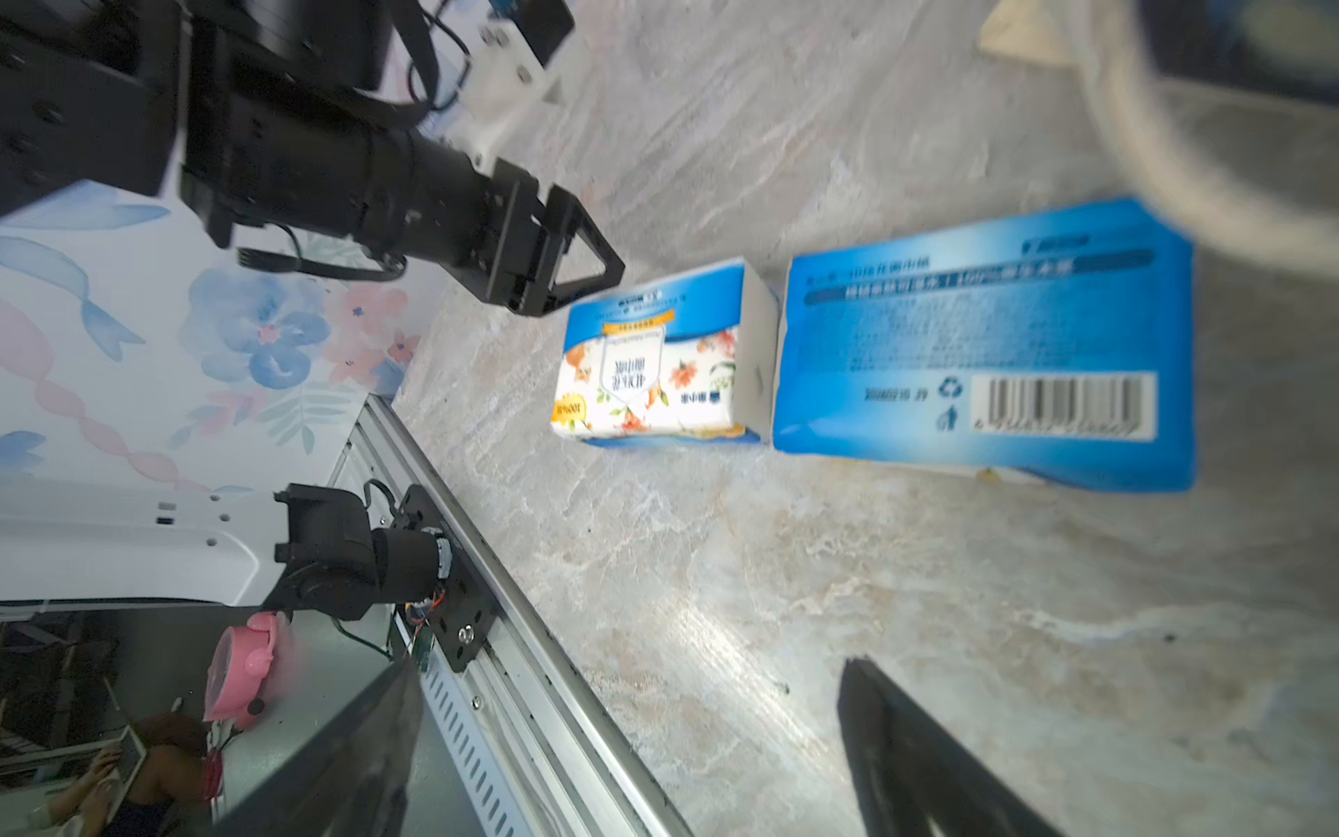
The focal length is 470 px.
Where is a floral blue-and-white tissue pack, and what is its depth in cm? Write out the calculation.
Location: (992, 344)
Edge pixels: (984, 222), (984, 469)
Size in the image = 469 - 222 = 247 px
Real size ≈ 9.4 cm
Depth = focal length * real size / size in the image = 470 * 9.4 / 247 = 17.9 cm
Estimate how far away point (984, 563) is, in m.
0.218
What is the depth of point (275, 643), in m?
0.642
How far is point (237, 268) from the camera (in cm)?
51.2
